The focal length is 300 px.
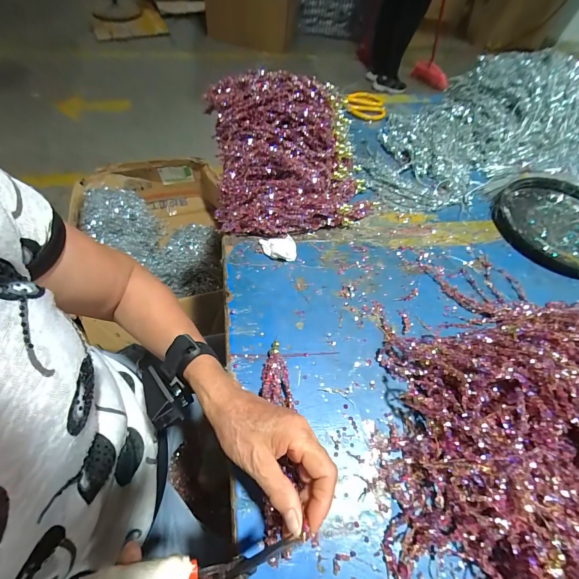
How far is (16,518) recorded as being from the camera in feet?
0.551

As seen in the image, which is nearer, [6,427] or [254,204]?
[6,427]

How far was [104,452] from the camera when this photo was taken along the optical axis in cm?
26.6

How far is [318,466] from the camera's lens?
0.225 metres

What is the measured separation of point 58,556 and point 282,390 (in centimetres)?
23.2

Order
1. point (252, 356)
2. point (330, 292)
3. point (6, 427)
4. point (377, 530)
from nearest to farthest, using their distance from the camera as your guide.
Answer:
point (6, 427) → point (377, 530) → point (252, 356) → point (330, 292)

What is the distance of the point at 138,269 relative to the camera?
372 millimetres

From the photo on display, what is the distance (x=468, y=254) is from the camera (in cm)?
49.6

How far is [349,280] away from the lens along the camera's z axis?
0.441 m

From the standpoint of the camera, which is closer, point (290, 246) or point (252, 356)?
point (252, 356)

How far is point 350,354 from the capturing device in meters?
0.377

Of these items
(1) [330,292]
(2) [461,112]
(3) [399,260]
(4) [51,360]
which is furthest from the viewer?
(2) [461,112]

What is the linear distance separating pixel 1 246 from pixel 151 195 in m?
1.368

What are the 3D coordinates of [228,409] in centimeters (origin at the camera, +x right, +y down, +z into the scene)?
(-5.2, 10.1, 24.4)

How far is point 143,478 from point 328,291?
318 mm

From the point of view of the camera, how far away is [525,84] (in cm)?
57.1

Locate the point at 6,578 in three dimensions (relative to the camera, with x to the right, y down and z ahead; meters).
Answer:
(-0.168, 0.171, 0.161)

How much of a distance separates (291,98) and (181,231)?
95.9cm

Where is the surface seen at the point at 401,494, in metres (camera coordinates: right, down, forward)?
(0.110, 0.205, 0.294)

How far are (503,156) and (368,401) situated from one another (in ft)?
1.858

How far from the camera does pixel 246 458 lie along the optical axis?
0.227 metres

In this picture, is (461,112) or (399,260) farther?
(461,112)

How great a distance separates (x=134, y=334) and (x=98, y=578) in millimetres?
223
